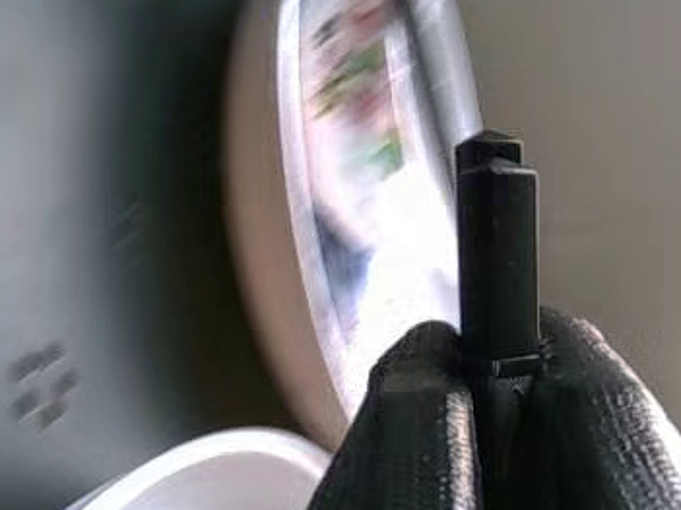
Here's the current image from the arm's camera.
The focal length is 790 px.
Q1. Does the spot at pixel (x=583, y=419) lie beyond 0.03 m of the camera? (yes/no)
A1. yes

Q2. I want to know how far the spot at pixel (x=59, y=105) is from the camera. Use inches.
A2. 7.0 in

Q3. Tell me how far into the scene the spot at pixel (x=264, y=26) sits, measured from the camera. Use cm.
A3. 24.4 cm

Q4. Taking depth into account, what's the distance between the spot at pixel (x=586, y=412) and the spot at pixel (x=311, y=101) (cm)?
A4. 20.6 cm

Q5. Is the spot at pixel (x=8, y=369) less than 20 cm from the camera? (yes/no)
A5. yes

